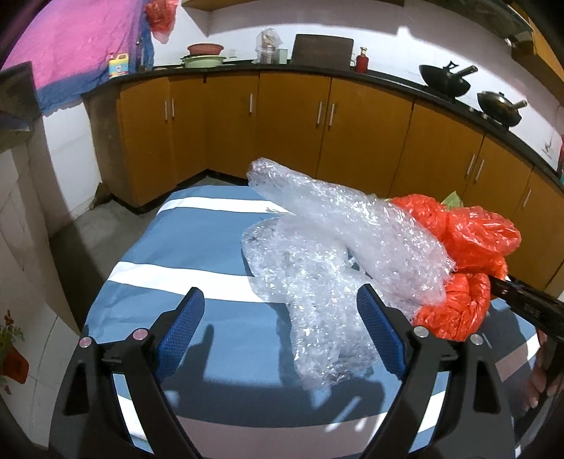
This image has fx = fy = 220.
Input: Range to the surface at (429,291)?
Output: 122 millimetres.
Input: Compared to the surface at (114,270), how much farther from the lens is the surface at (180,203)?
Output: 104 millimetres.
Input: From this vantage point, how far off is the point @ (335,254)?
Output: 146 millimetres.
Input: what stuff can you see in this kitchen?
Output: plastic bags, striped cloth, cabinets, pans, bowls, a plant
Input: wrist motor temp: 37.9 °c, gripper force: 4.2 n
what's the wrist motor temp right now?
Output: 37.9 °c
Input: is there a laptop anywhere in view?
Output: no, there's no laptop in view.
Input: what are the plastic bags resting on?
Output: they're on a table covered with a blue and white striped cloth.
